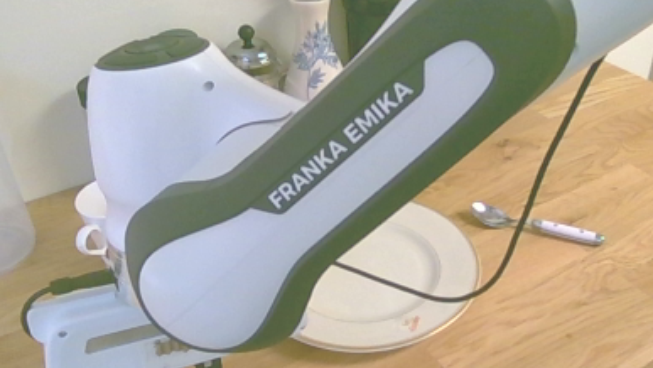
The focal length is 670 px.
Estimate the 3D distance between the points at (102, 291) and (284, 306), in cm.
21.0
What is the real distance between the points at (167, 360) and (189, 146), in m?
0.192
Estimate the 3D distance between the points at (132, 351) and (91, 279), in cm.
6.5
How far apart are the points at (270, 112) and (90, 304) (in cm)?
19.6
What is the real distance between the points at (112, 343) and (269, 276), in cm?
22.9
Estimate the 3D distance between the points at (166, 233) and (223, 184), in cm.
3.8
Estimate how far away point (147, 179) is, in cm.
40.0
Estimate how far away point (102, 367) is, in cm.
48.3
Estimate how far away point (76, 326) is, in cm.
45.7
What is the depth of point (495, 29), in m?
0.254
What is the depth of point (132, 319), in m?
0.474
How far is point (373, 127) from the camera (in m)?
0.275
